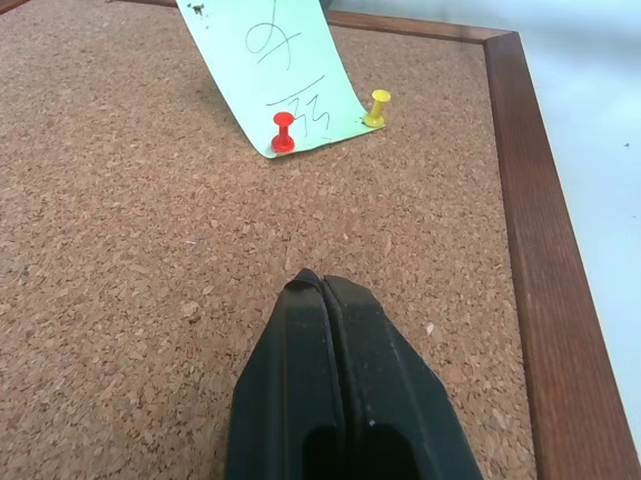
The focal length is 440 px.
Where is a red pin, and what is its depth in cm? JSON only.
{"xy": [283, 131], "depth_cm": 15.0}
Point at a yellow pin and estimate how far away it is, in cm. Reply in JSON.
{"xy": [377, 103], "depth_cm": 16.2}
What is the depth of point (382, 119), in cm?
16.9
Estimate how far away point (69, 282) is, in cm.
11.2
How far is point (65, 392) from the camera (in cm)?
9.2
